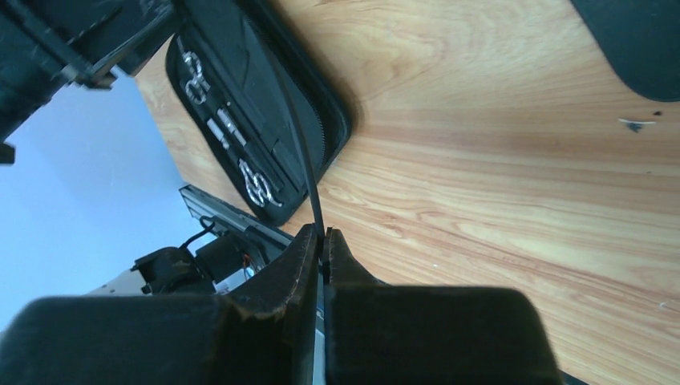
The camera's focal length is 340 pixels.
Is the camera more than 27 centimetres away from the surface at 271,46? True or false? False.
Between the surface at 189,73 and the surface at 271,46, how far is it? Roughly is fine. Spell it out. Seventeen centimetres.
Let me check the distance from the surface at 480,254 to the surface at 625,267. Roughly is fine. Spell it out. Six centimetres.
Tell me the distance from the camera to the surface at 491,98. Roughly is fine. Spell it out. Fourteen centimetres.
